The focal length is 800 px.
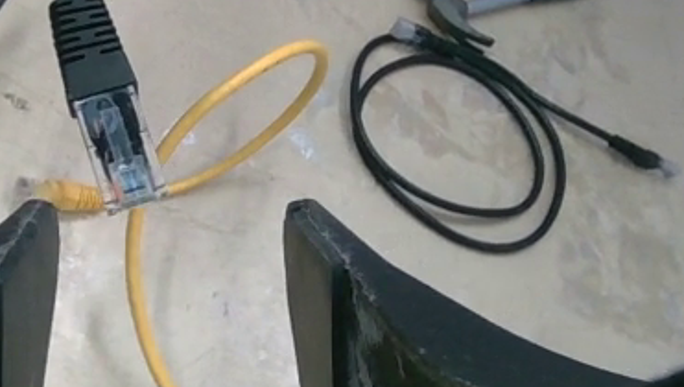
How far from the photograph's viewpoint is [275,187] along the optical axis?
431 mm

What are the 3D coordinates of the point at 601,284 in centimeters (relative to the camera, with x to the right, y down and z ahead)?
(14.3, 5.0, 49.4)

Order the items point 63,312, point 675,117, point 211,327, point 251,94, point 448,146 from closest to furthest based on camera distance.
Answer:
1. point 63,312
2. point 211,327
3. point 251,94
4. point 448,146
5. point 675,117

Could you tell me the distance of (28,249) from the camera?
12.1 cm

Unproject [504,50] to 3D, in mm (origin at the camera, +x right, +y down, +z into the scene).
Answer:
(104, -95, 554)

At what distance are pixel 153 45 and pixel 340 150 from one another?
12.1cm

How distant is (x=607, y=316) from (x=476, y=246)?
0.08m

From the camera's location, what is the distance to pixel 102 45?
0.14 m

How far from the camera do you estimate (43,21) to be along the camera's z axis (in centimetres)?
41.8

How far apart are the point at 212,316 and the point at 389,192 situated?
13.0 centimetres

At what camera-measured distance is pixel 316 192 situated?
1.445ft

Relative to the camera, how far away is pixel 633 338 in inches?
19.07

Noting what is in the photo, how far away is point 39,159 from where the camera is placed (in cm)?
38.1

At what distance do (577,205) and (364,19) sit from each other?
17.0 centimetres

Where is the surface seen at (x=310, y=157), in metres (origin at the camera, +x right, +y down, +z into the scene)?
(-0.019, -0.020, 0.449)

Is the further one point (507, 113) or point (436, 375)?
point (507, 113)

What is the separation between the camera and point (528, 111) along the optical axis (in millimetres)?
536

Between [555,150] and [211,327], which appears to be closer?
[211,327]

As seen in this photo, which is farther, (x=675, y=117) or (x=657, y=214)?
(x=675, y=117)

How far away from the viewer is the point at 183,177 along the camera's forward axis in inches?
16.15

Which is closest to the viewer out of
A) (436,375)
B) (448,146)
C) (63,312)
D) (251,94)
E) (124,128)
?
(436,375)

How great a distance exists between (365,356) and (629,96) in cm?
53.3

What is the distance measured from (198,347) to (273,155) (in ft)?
0.39
